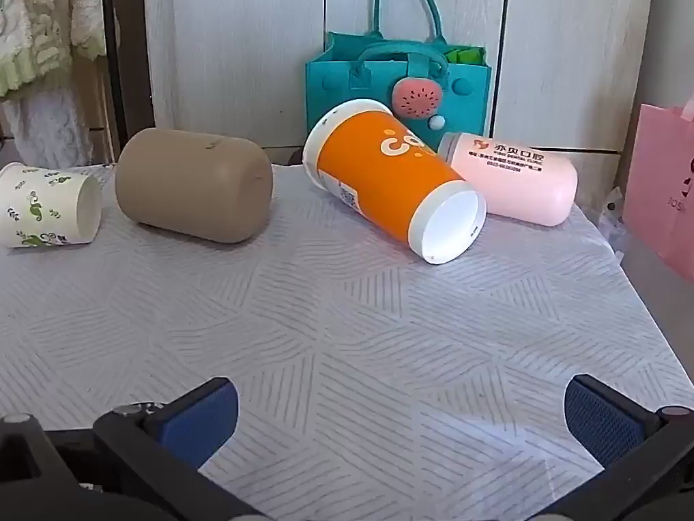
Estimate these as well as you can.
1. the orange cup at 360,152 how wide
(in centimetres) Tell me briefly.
6.8 cm, roughly.
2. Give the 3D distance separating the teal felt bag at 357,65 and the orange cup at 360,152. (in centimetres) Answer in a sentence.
It comes to 44.5 cm.
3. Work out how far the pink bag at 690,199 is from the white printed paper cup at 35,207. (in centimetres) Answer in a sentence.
My estimate is 90.6 cm.
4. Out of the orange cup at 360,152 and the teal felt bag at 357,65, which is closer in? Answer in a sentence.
The orange cup sits closer.
